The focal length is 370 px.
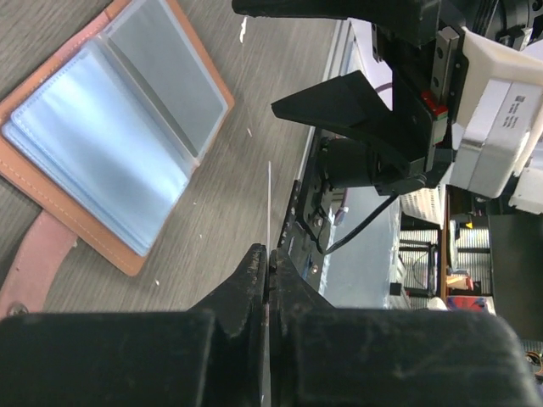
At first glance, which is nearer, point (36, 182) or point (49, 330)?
point (49, 330)

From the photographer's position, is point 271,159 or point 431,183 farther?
point 431,183

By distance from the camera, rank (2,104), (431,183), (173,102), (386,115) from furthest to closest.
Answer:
(431,183) → (386,115) → (173,102) → (2,104)

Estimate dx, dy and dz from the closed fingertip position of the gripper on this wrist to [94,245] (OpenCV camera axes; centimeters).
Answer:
(-8.7, 0.2, 3.5)

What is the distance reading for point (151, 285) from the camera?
219 millimetres

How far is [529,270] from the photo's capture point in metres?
3.15

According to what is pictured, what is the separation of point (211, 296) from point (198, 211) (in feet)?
0.58

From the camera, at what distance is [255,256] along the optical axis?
0.398 feet

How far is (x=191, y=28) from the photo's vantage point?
249 millimetres

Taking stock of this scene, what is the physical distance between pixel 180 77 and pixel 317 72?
28.9cm

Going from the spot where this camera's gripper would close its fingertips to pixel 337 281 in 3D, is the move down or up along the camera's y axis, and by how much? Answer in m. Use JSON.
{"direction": "down", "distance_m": 0.089}

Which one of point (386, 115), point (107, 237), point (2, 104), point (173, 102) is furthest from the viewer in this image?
point (386, 115)

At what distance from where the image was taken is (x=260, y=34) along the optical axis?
34.8 centimetres

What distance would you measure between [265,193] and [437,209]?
0.78 m

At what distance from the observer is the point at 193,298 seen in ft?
0.83

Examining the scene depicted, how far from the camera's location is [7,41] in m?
0.15

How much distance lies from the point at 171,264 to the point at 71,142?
0.324ft

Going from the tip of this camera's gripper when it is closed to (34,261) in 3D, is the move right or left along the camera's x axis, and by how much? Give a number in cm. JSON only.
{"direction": "left", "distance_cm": 9.9}

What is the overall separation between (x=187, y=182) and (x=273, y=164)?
5.40 inches

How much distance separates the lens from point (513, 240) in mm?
3252

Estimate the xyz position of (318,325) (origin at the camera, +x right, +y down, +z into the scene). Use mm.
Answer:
(4, 11, 33)

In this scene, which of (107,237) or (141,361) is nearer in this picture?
(141,361)

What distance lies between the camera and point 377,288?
71.0 centimetres

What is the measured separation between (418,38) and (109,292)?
19.6cm

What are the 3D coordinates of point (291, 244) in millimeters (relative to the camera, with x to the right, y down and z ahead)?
(21, 44, 391)

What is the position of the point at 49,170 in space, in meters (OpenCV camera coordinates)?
(-0.098, -0.015, 0.161)

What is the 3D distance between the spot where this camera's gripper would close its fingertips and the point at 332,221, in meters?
0.35
